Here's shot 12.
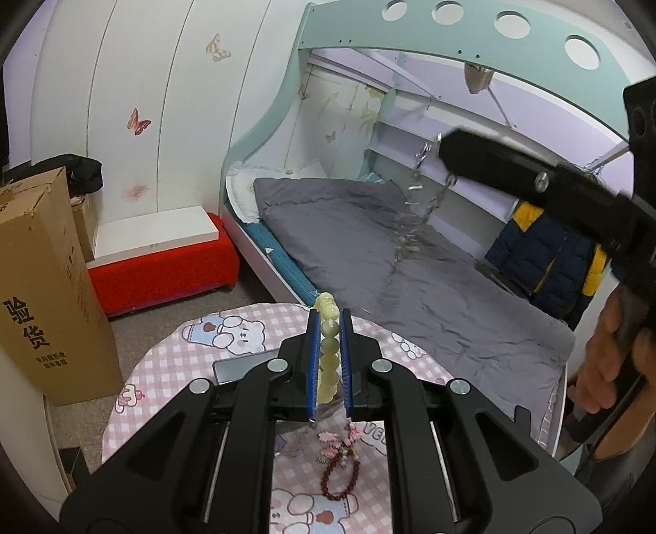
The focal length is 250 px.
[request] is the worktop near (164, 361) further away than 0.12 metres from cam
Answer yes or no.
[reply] Yes
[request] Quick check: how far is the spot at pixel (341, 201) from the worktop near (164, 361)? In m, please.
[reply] ~1.246 metres
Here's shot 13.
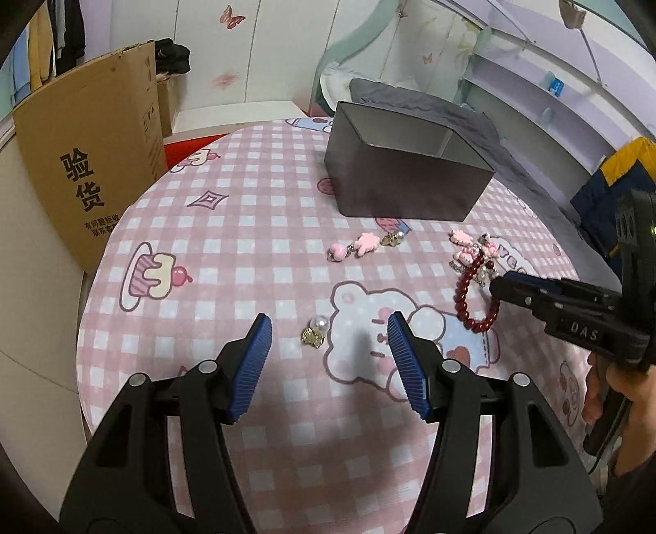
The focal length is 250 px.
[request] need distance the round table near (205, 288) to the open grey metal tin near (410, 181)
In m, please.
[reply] ~0.165 metres
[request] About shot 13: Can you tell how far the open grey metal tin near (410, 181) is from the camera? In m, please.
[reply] ~0.186 metres
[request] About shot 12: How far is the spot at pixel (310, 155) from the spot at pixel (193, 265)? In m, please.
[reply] ~1.007 metres
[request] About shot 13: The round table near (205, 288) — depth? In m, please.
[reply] ~0.140 metres
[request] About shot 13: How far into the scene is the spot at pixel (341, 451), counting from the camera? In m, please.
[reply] ~0.097 metres
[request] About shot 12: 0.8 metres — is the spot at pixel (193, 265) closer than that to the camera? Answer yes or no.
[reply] No
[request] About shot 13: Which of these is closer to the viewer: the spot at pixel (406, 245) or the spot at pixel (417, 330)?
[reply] The spot at pixel (417, 330)
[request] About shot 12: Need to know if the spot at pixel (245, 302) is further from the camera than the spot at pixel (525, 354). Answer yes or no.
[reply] Yes
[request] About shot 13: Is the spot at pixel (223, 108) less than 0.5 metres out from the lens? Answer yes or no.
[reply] No
